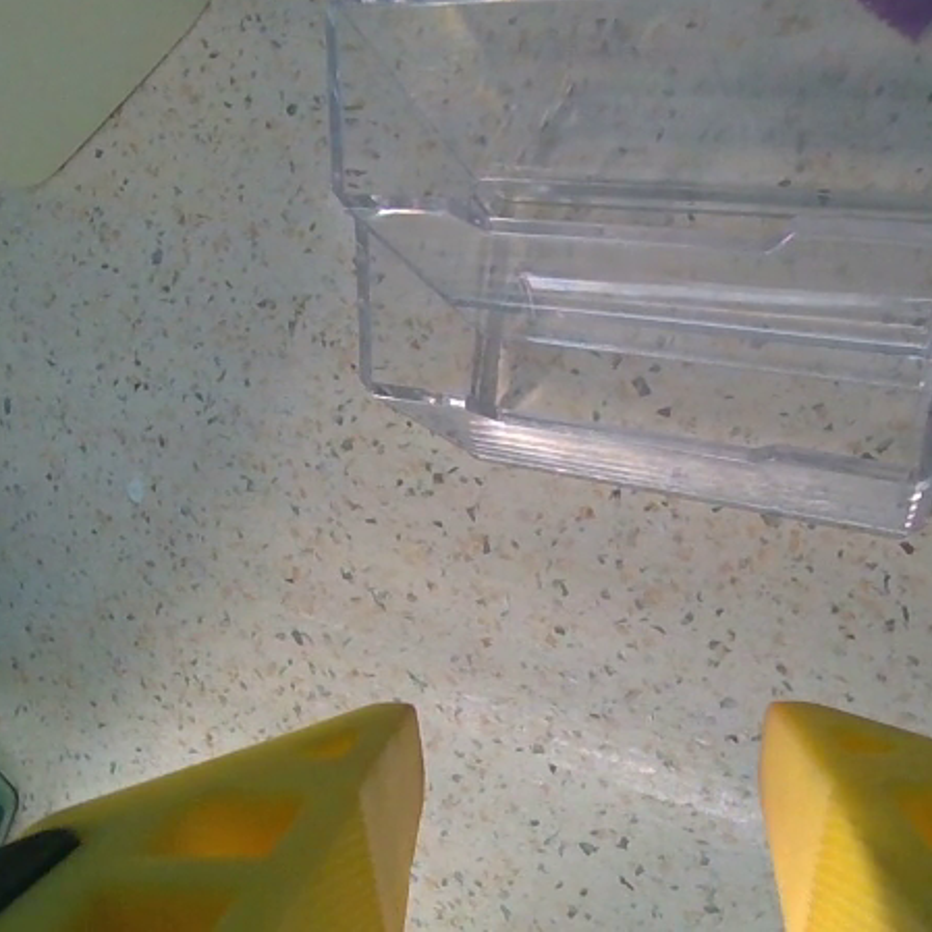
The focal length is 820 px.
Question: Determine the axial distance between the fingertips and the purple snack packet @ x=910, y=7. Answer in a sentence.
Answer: Along where the gripper points, the separation between its tips and the purple snack packet @ x=910, y=7 is 10.4 cm.

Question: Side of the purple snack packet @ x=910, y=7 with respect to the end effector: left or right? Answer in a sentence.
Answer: Horizontally, the purple snack packet @ x=910, y=7 is offset from the gripper to the right.

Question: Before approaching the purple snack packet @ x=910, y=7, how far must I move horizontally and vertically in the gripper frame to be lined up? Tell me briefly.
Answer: You'd move 6.1 cm to the right and 7.9 cm up.

